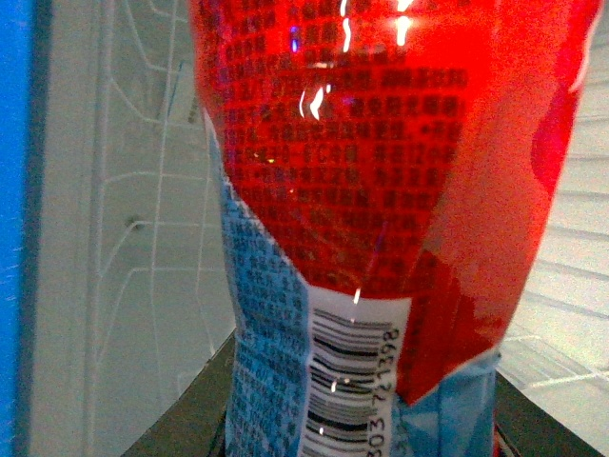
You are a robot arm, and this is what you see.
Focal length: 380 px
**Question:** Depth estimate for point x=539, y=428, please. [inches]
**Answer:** about 2.6 inches

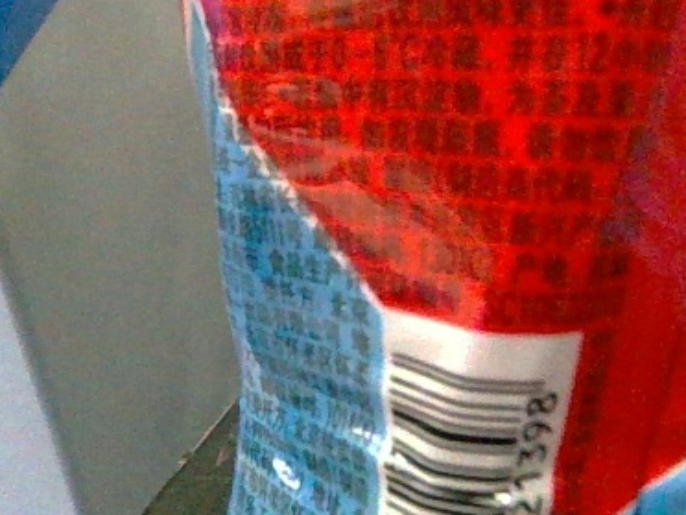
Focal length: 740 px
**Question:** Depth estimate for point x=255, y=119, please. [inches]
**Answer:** about 2.5 inches

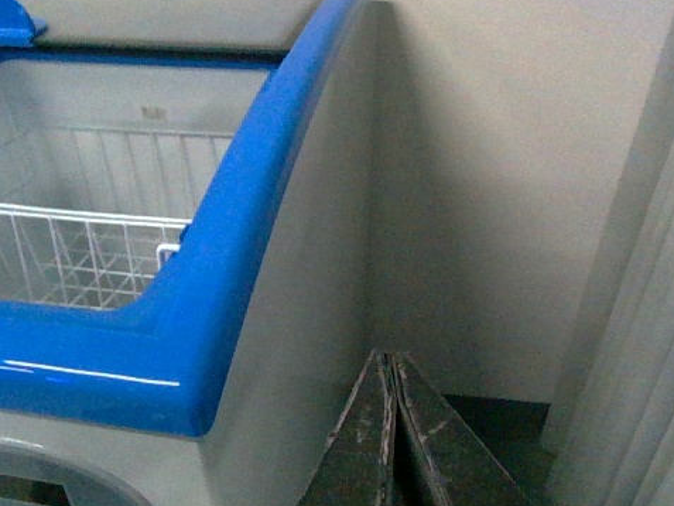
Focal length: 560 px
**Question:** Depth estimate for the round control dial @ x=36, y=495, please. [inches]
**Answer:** about 10.1 inches

